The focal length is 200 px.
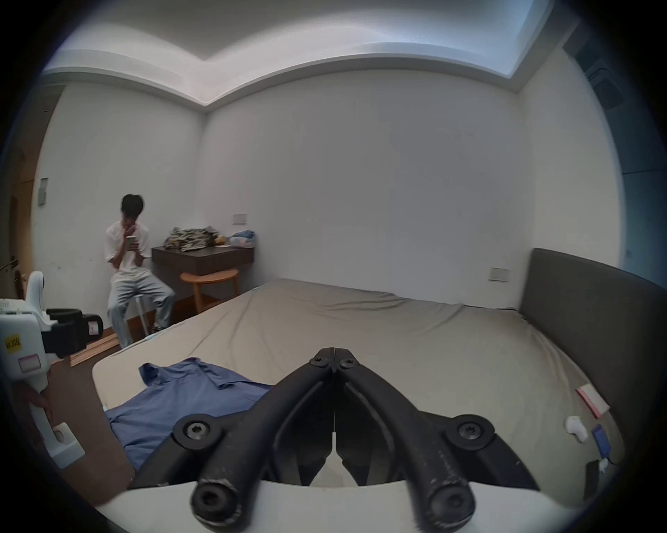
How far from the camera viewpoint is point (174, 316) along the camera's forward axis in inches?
61.28

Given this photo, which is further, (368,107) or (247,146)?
(247,146)

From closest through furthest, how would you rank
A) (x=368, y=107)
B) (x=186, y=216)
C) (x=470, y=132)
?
1. (x=470, y=132)
2. (x=368, y=107)
3. (x=186, y=216)

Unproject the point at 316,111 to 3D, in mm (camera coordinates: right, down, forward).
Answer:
(-136, -1264, 1285)

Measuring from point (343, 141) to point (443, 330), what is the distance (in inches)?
55.78

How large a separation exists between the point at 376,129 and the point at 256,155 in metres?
1.054

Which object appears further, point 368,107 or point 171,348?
point 368,107

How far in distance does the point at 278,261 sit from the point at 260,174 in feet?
2.615

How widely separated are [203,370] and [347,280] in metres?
1.137

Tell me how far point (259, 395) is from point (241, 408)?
70mm

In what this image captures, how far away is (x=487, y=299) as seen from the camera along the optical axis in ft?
3.818

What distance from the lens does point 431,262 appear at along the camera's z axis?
4.138 feet

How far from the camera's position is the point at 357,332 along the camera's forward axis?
2.912 feet

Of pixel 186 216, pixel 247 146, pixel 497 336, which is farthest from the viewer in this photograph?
pixel 186 216

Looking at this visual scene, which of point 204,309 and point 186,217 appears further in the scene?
point 186,217

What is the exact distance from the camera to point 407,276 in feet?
4.372

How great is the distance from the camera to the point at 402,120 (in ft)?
3.680

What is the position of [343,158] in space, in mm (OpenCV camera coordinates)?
(71, -794, 1311)

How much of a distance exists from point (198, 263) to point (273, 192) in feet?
2.705

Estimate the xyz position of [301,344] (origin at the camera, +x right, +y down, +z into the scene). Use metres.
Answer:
(-0.130, 0.317, 0.759)

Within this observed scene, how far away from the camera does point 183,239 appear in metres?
1.403

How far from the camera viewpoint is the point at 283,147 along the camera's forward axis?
56.17 inches

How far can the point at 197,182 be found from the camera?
1.782 m
